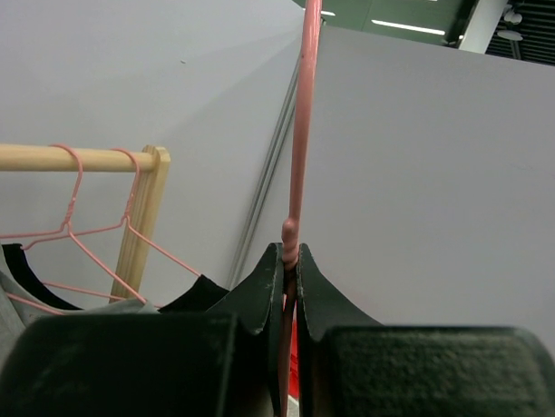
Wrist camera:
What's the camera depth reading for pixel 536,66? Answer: roughly 68.6 cm
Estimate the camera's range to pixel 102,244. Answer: roughly 79.0 cm
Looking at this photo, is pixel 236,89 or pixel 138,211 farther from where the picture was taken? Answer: pixel 236,89
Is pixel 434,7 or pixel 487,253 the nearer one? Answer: pixel 487,253
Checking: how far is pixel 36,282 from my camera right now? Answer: roughly 50.2 cm
